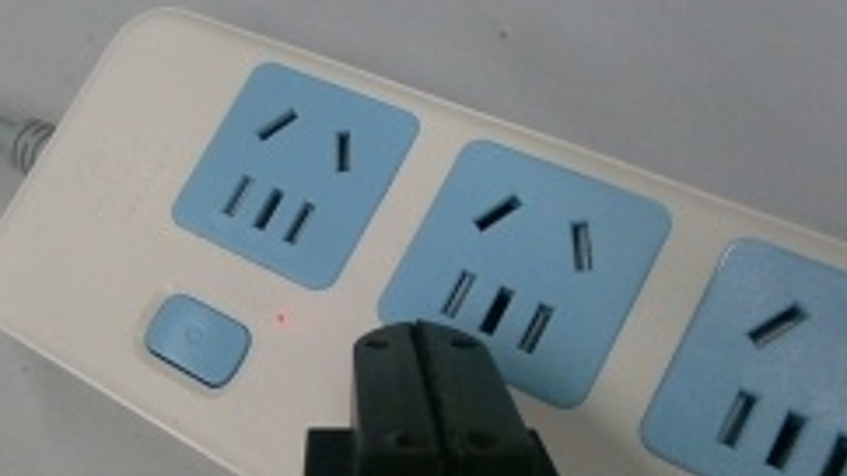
Operator: Which direction, as seen by the camera, would carry the power strip toward the small blue button at (194, 337) rather than away from it: left or right?
A) right
B) left
Robot: B
Operator: From which side should air be blown at the power strip to move it toward the photo's middle, right or left?
A) right
B) left
Robot: A
